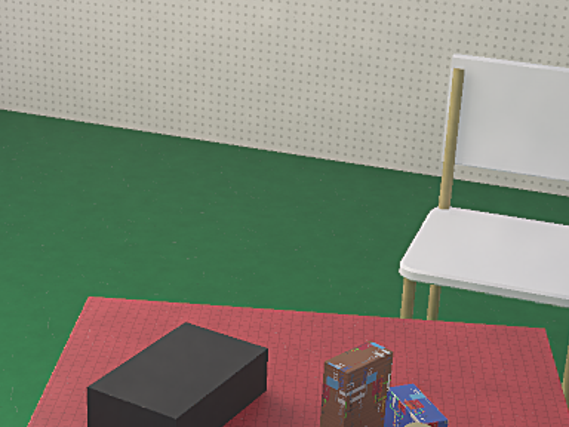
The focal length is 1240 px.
Operator: what is distance between the box at 177,389 and pixel 200,341
(A) 7 cm
(B) 14 cm
Robot: (B)
Operator: How far from the camera would you say pixel 506,383 is?
(A) 84 cm
(B) 279 cm
(C) 125 cm
(D) 187 cm
Robot: (D)
Operator: Depth of the box at 177,389 from the viewer?
(A) 167 cm
(B) 346 cm
Robot: (A)
Operator: depth of pixel 217,365
(A) 57 cm
(B) 100 cm
(C) 173 cm
Robot: (C)
Operator: What's the straight distance from pixel 137,418 over to pixel 160,375?
(A) 20 cm
(B) 31 cm
(C) 13 cm
(D) 8 cm
Robot: (D)
Operator: Report the depth value at pixel 137,418.
(A) 163 cm
(B) 263 cm
Robot: (A)
Operator: Which object, pixel 242,325 or pixel 138,372, has more distance to the camera?
(A) pixel 242,325
(B) pixel 138,372
Robot: (A)
